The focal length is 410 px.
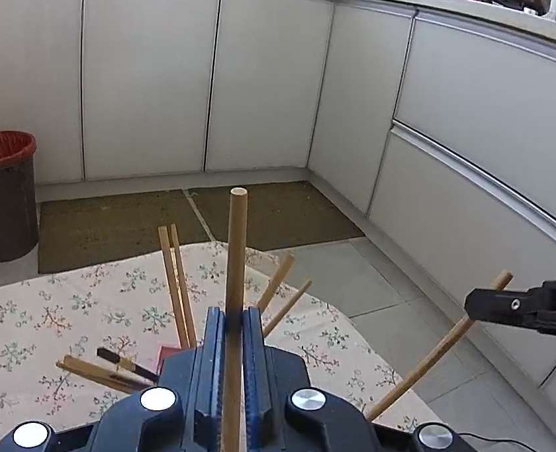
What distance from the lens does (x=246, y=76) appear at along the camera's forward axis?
1.247 meters

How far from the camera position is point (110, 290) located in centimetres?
54.7

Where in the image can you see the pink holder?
[166,353]

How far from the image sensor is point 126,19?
988 millimetres

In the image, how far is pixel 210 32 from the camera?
1118 mm

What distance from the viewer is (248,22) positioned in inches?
45.32

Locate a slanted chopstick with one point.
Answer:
(431, 360)

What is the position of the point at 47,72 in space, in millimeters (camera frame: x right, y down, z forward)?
(-644, -438, 963)

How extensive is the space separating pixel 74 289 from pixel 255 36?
0.975m

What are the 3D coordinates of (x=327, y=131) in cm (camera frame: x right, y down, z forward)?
(17.7, -32.8, 139.4)

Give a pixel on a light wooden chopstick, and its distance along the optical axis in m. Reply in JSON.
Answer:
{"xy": [236, 238], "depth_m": 0.140}

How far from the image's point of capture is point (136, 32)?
1.021 m

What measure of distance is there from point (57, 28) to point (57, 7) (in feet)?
0.198

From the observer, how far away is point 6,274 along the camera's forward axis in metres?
0.880

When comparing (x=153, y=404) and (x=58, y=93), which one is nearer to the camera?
(x=153, y=404)

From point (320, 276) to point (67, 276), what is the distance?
71.7cm

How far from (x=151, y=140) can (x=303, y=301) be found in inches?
33.17

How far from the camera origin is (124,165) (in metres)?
1.237

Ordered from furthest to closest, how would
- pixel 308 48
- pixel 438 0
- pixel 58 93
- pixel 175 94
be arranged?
pixel 308 48 > pixel 175 94 > pixel 58 93 > pixel 438 0

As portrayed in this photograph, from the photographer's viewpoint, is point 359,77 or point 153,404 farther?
point 359,77
